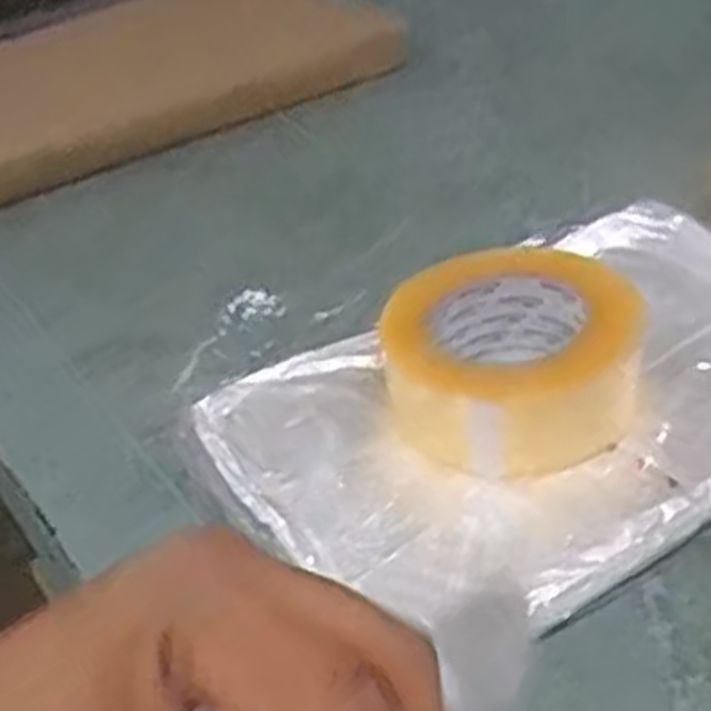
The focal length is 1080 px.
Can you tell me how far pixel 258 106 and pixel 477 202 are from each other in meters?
0.27

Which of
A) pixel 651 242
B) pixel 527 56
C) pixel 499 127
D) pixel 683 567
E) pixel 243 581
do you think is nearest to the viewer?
pixel 243 581

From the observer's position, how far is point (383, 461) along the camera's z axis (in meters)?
0.55

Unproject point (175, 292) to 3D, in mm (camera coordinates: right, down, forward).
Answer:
(-123, -43, 757)

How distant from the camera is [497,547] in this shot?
487mm

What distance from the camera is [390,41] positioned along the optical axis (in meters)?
1.03

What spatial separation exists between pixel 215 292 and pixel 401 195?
167mm

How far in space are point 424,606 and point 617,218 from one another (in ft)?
1.07

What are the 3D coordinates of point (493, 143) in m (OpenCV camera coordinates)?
(0.114, -0.173, 0.895)

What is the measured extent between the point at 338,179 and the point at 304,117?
12.1cm

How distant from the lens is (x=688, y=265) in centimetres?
64.5

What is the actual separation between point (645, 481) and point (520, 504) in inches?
2.45

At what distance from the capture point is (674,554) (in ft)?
1.60

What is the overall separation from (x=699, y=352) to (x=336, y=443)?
0.20 metres

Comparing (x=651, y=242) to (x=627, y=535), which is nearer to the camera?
(x=627, y=535)

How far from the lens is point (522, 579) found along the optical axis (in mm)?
471

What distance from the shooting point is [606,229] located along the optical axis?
681mm

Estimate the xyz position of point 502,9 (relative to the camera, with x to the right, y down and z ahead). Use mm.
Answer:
(148, -344, 1102)

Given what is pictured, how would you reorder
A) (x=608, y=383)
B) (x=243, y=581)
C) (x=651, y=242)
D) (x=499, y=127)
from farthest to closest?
(x=499, y=127) → (x=651, y=242) → (x=608, y=383) → (x=243, y=581)

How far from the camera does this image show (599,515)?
502 mm

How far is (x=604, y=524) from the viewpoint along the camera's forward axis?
498mm

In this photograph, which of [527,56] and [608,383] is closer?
[608,383]

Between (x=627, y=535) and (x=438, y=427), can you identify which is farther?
(x=438, y=427)
